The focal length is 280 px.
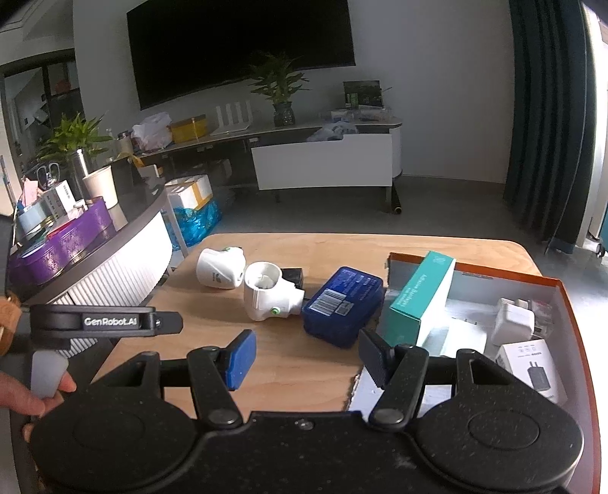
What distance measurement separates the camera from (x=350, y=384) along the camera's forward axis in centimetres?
23.9

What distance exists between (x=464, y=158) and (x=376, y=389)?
5.013 feet

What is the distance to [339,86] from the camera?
123.8 cm

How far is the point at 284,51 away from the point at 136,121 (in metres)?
1.103

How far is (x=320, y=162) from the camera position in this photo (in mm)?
1105

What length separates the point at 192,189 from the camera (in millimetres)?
1197

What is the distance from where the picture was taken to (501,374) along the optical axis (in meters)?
0.067

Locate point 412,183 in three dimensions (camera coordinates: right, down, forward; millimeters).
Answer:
(601, -473, 1479)

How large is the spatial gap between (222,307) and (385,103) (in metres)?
1.366

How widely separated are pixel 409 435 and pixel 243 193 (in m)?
1.729

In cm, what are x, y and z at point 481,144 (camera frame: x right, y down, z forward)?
(95.2, -66.6, 122.3)

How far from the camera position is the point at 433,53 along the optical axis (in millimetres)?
1000

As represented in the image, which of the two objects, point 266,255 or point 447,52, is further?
point 447,52

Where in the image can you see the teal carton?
[422, 294]

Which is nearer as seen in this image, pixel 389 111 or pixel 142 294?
pixel 142 294

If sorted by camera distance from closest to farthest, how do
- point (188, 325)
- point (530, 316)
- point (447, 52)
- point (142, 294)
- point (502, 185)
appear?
point (530, 316), point (188, 325), point (142, 294), point (447, 52), point (502, 185)

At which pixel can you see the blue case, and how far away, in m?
[342, 306], 0.280 m

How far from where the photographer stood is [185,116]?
144.7cm

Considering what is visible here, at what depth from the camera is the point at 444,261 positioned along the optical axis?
253mm

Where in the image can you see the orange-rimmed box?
(562,292)
